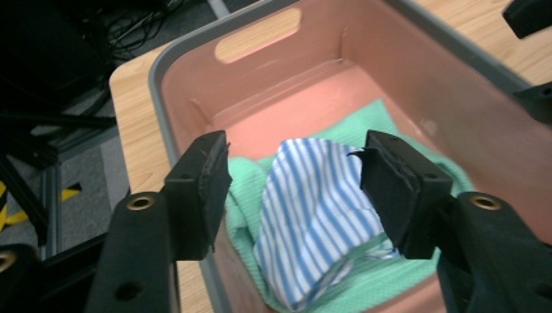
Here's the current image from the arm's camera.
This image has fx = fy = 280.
Prompt: How far into the scene is the point at (327,228), counting from the camera?
A) 19 cm
B) 35 cm
Response: A

Prompt: Please compute the straight-line distance between the point at (386,76) and the point at (327,228).
A) 4 cm
B) 15 cm
C) 31 cm
D) 8 cm
Response: B

Prompt: What is the direct line distance between the point at (37,211) and the point at (336,200)?
A) 130 cm
B) 69 cm
Response: A

Prompt: how far between the point at (397,131) and the point at (458,266)
A) 57 cm
B) 18 cm
C) 10 cm
D) 32 cm
Response: B

Prompt: am i right that the point at (458,266) is further from camera than the point at (386,76)
A) Yes
B) No
Response: B

